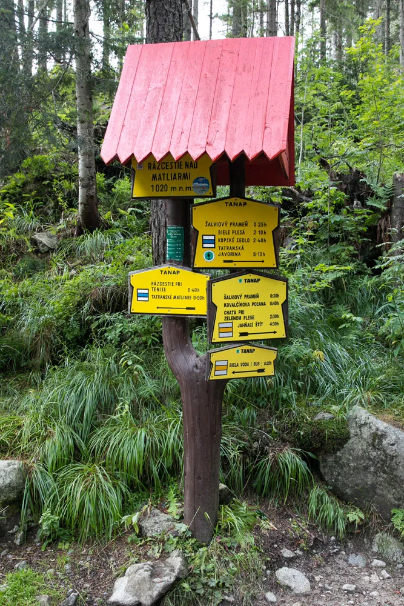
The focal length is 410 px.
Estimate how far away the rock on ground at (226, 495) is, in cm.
347.5
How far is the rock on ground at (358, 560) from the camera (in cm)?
329.1
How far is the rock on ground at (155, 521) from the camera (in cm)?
324.8
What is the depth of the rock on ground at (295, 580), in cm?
307.2
